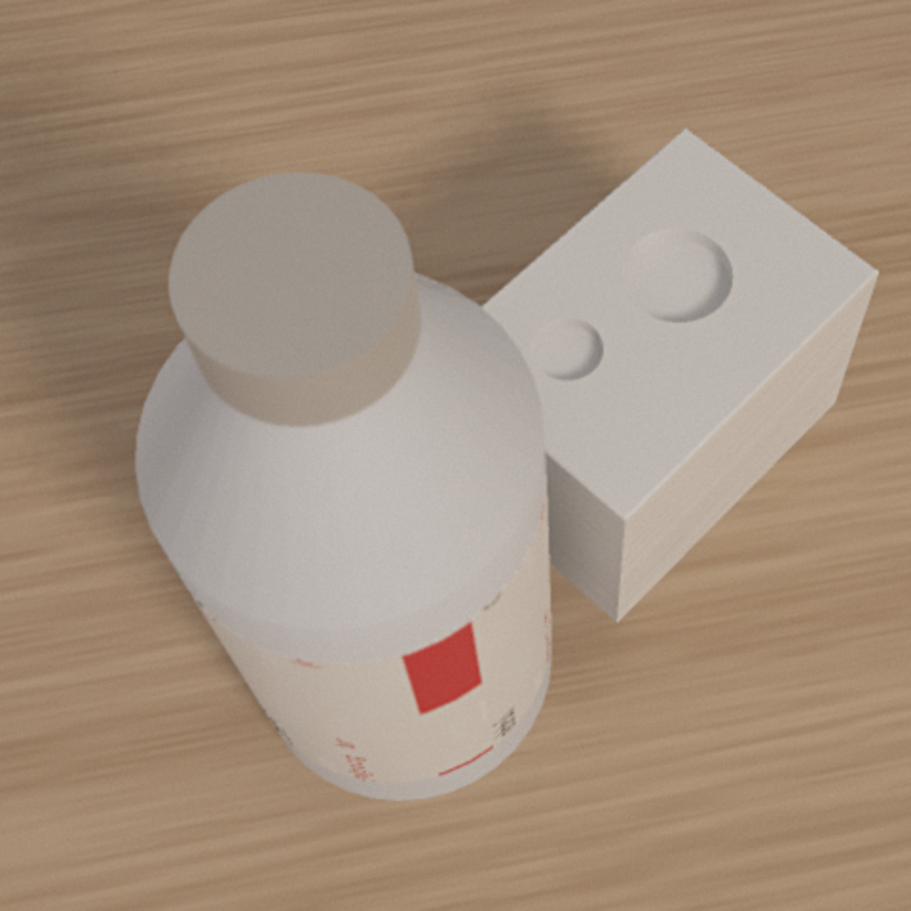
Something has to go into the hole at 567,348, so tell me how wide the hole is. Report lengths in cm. 1.4
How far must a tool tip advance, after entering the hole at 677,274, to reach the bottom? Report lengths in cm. 0.4
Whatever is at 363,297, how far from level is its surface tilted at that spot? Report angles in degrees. 0
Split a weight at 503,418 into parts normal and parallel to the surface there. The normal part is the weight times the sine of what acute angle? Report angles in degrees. 31
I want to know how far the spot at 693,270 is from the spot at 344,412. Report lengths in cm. 12.8
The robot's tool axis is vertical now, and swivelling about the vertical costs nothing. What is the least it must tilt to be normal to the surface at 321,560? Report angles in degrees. 59
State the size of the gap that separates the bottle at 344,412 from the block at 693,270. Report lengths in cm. 0.5
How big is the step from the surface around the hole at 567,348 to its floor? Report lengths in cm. 0.3
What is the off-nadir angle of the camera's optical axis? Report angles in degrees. 26
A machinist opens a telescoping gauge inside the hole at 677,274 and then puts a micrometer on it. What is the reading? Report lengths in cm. 2.2
